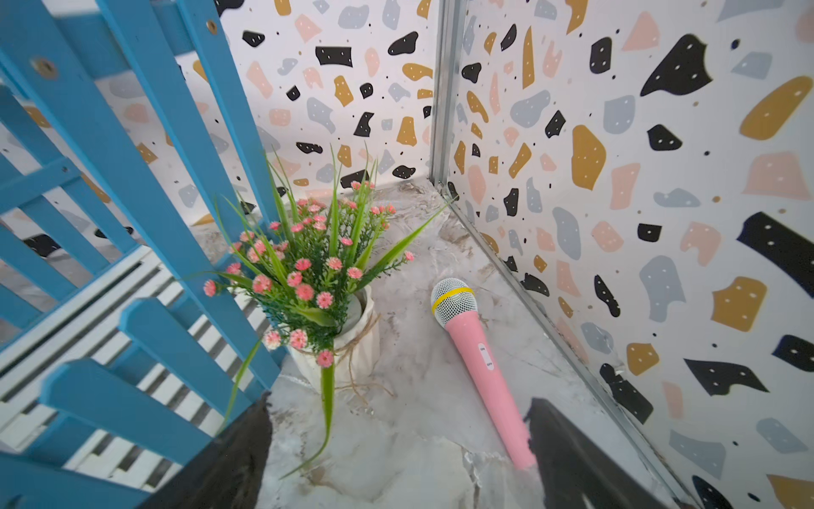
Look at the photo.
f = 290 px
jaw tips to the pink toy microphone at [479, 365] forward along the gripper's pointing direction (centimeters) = 13.9
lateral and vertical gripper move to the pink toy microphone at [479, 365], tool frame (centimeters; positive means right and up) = (7.4, -12.7)
